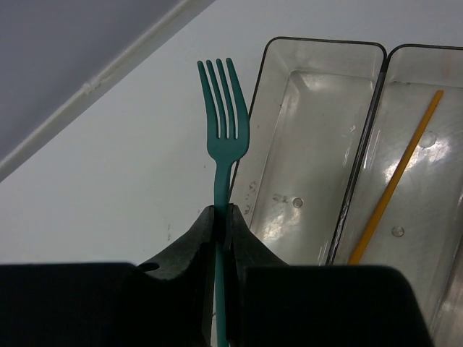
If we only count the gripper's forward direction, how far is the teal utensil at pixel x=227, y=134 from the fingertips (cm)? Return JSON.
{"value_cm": 3.1}

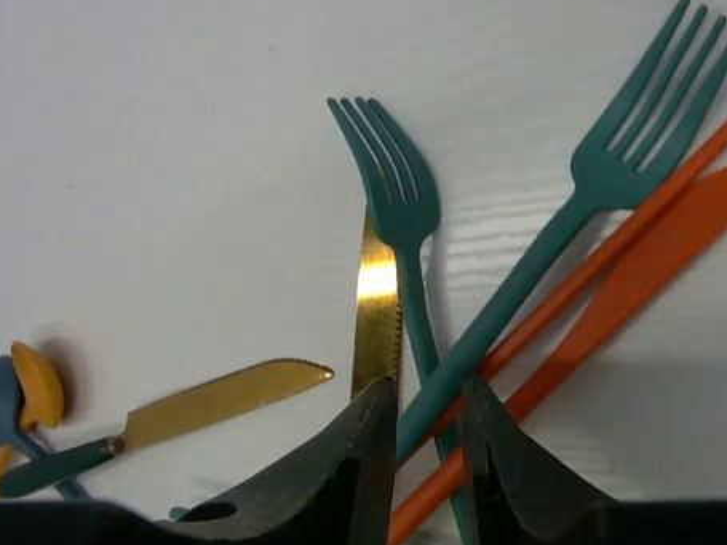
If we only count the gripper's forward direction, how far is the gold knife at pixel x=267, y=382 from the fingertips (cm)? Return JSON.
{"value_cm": 4.3}

